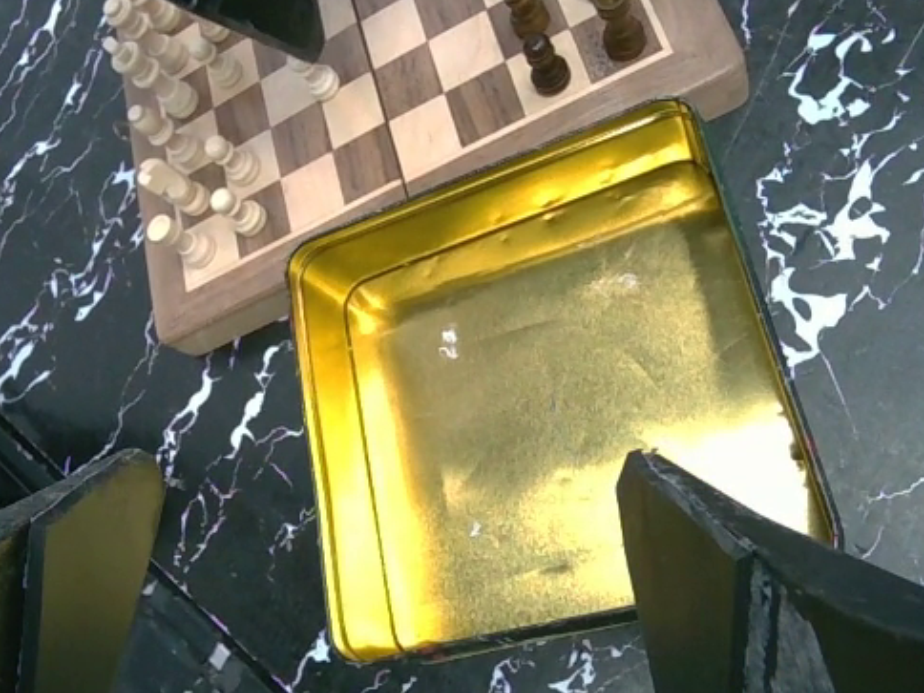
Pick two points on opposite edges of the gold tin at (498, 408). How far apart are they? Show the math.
Actual size ~ 17.8 cm
Edges: (315, 473), (760, 317)
Size in the image = sqrt((760 - 315)**2 + (473 - 317)**2) = 472 px
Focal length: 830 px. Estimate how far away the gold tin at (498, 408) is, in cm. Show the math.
Distance = focal length * actual size / size in the image = 830 * 17.8 / 472 = 31.3 cm
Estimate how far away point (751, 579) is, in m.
0.091
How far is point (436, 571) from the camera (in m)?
0.335
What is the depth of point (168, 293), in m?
0.406
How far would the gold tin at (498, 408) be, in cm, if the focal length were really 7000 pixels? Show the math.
Distance = focal length * actual size / size in the image = 7000 * 17.8 / 472 = 264.0 cm
